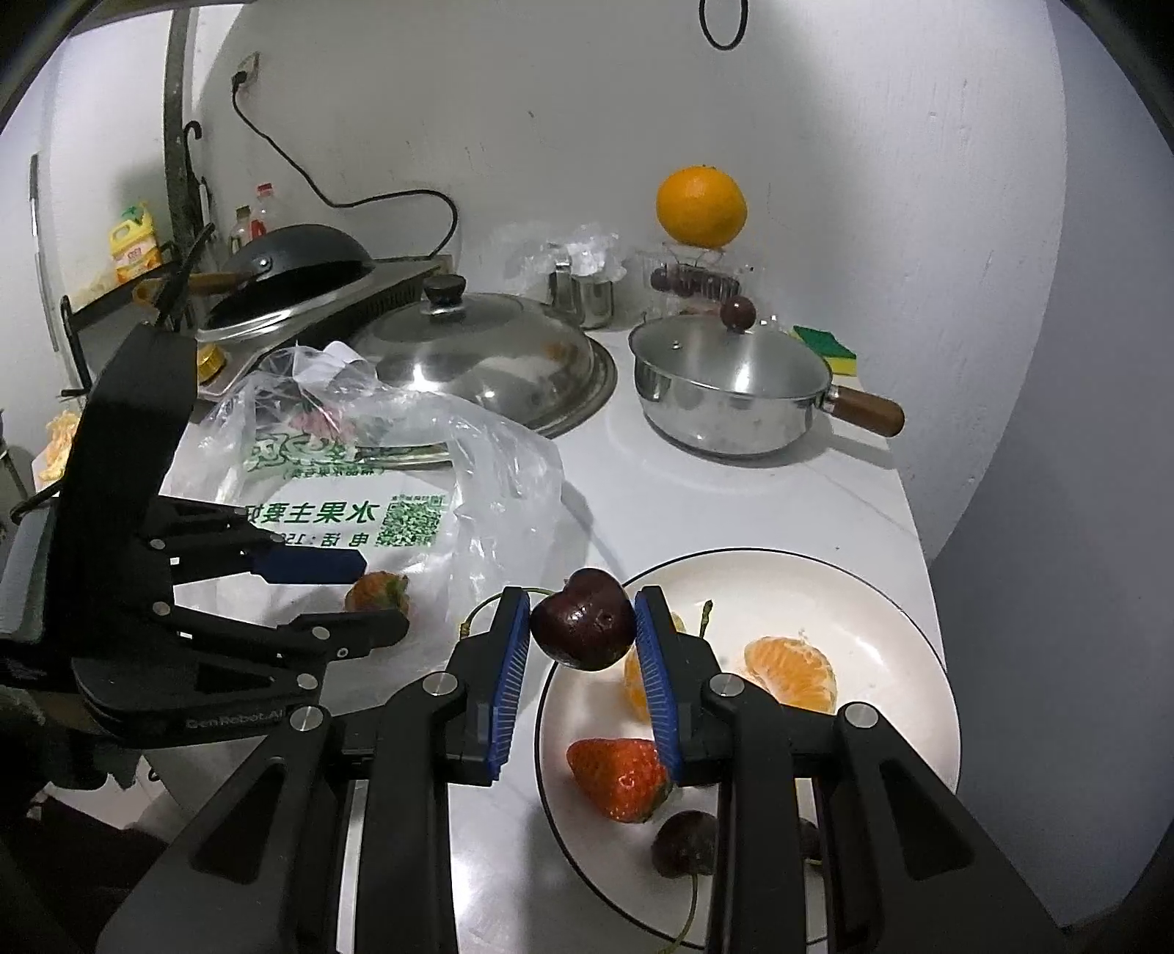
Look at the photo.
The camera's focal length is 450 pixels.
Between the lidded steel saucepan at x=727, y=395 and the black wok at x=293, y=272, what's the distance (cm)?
Approximately 57.1cm.

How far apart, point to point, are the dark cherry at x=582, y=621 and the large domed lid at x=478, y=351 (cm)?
Roughly 30.2cm.

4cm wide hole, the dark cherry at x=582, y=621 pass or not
yes

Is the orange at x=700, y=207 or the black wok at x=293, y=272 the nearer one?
That's the orange.

